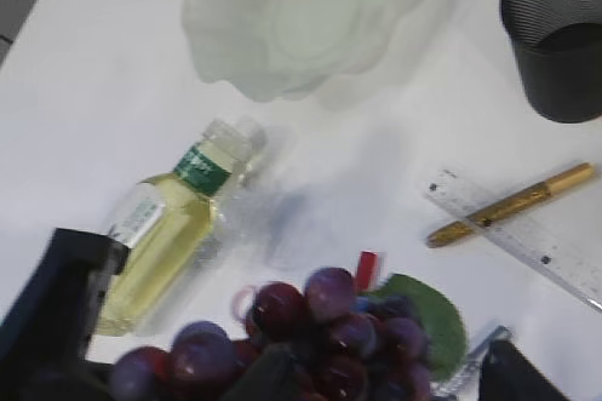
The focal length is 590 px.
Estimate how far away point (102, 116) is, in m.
0.64
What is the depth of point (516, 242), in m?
0.43
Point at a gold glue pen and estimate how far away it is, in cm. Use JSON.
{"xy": [509, 204], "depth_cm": 43.4}
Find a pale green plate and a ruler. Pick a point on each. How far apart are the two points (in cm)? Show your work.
Pale green plate: pixel (304, 21), depth: about 56.5 cm
Ruler: pixel (527, 248), depth: about 42.9 cm
Difference in the image plane: about 27.8 cm
Depth difference = 56.5 - 42.9 = 13.6 cm
Distance = sqrt(difference in the image plane^2 + depth difference^2) = sqrt(27.8^2 + 13.6^2) = 30.9 cm
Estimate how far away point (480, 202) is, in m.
0.44
